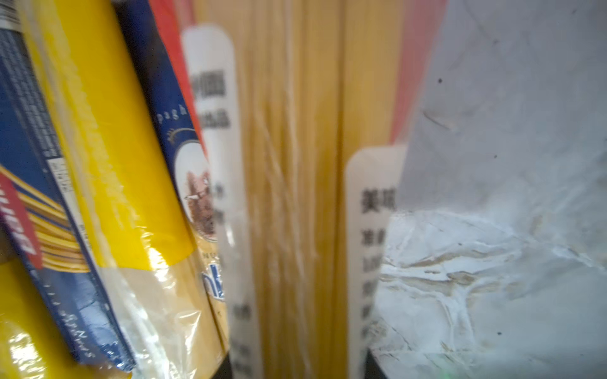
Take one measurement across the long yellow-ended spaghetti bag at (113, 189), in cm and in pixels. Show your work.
Actual size ≈ 5.7 cm
Edges: (77, 202), (167, 171)
Apparent size = √((167 − 77)² + (202 − 171)²) = 95 px
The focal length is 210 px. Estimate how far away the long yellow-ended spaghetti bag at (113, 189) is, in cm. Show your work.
Depth = focal length × actual size / apparent size = 210 × 5.7 / 95 = 12.6 cm
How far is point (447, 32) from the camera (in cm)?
10.3
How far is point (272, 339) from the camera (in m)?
0.054
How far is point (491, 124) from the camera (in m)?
0.110
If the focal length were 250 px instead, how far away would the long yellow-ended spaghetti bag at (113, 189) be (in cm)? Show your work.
Depth = focal length × actual size / apparent size = 250 × 5.7 / 95 = 15.0 cm
